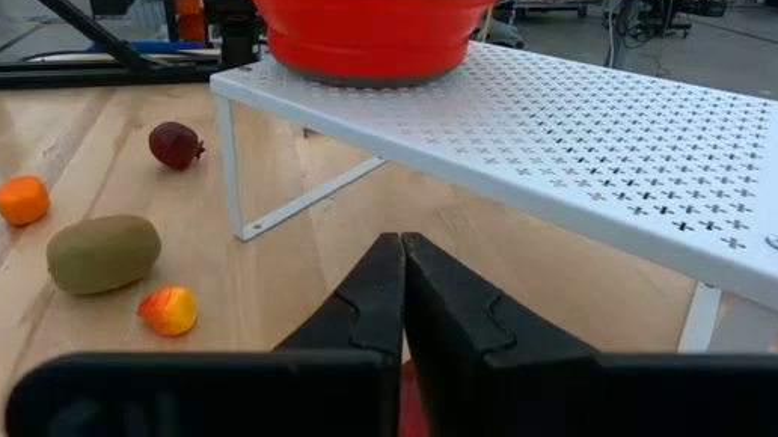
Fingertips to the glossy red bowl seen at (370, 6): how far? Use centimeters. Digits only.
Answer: 17.4
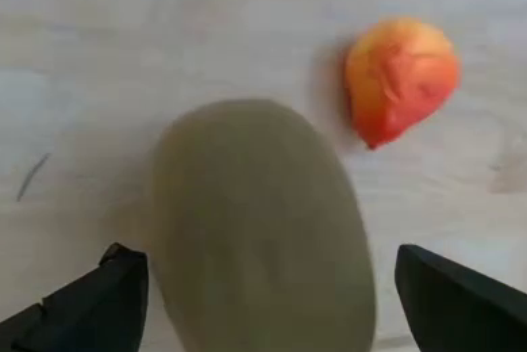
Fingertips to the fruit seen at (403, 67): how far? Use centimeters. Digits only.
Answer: 6.2
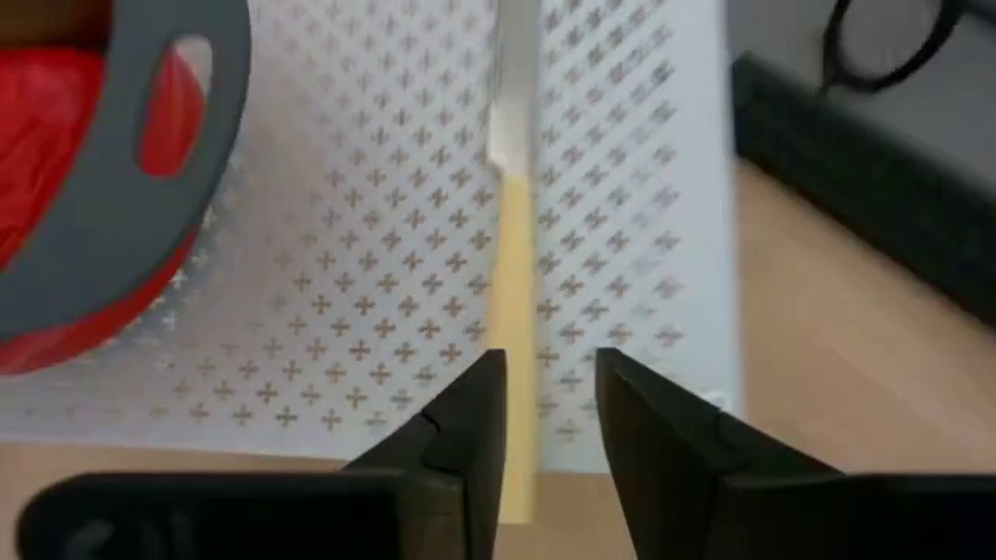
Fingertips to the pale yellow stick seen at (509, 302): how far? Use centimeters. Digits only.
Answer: 5.8
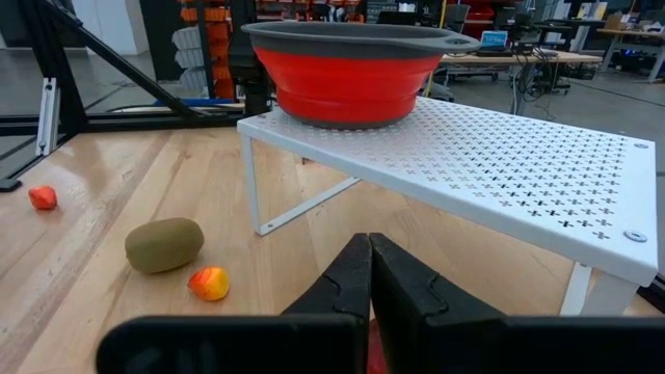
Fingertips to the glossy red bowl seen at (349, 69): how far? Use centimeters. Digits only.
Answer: 17.3
